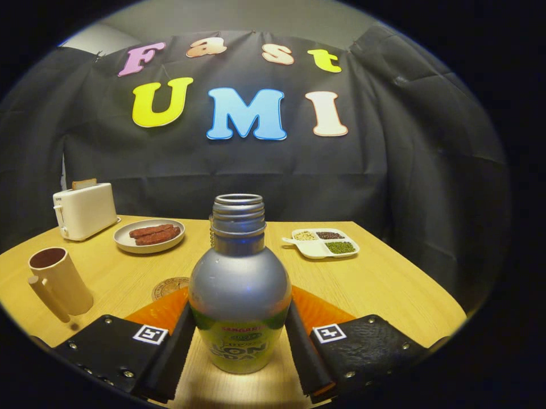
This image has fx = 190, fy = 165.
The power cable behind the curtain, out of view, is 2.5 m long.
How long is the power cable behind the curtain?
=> 2.5 m
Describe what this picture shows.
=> A gripper is around a silvery bottle with a green label on a wooden table that also holds a mug, a white toaster and plates of food, with colourful letters on a black curtain behind.
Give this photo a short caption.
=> Gripper reaching a bottle on a table
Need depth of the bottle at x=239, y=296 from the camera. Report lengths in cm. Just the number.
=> 8.1
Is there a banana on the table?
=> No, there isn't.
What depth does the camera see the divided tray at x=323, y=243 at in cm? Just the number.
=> 42.4
